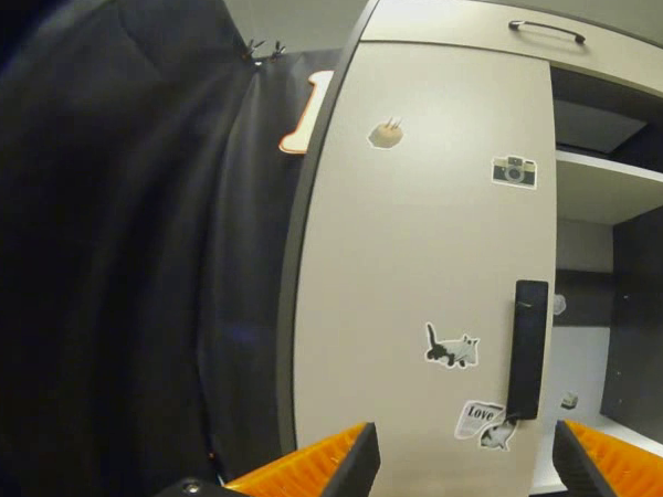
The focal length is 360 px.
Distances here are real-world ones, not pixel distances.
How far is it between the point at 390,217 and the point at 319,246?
72 mm

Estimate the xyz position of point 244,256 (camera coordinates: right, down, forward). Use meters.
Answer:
(-0.202, 0.018, 0.799)

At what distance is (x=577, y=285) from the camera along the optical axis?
518mm

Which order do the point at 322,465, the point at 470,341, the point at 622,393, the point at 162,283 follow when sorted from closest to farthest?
the point at 322,465 → the point at 470,341 → the point at 622,393 → the point at 162,283

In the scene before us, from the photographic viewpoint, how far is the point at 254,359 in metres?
0.763

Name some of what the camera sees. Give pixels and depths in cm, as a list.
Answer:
- shoe cabinet [519, 34]: 33.2 cm
- shelf [612, 181]: 33.6 cm

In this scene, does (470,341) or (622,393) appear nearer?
(470,341)

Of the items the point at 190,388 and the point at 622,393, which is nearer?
the point at 622,393

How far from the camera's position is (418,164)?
0.323 metres

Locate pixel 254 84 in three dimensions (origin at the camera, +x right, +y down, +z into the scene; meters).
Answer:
(-0.261, -0.516, 0.903)

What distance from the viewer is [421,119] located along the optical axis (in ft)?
1.088

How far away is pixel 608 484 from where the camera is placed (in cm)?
5.7

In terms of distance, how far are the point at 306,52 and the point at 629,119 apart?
33.61 inches

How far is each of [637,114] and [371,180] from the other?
0.432m

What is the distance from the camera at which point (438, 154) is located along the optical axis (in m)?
0.321

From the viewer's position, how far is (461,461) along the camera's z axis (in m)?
0.266

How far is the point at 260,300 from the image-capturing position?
77.7 centimetres

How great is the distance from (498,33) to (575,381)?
0.672 m
